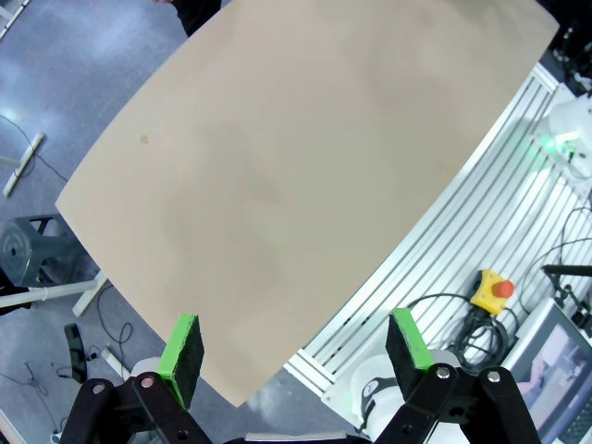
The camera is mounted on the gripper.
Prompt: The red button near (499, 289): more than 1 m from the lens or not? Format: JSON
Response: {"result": false}

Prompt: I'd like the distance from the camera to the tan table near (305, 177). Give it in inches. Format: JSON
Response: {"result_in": 23}

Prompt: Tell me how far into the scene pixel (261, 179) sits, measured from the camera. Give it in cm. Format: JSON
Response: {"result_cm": 59}

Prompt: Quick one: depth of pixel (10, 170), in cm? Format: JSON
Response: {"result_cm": 163}

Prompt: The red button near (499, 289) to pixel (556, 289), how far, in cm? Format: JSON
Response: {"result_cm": 25}

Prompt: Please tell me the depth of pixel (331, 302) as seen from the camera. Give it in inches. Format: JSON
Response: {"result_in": 23}

